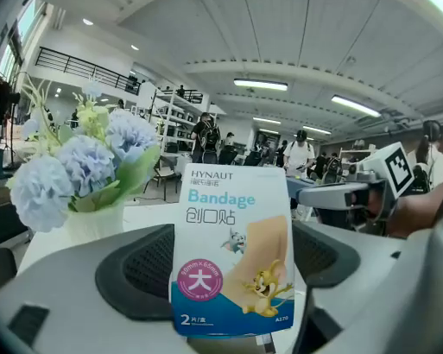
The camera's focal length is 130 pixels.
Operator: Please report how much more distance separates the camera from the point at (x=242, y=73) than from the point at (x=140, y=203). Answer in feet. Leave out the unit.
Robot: 2.0
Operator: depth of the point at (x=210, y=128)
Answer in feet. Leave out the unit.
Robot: 7.0
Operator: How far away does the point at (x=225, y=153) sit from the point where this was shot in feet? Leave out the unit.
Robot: 10.1
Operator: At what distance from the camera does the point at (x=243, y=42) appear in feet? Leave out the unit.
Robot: 4.9
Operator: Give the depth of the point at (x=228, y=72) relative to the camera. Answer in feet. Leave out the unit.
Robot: 8.0
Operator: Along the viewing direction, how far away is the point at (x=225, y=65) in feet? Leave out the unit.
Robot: 7.1
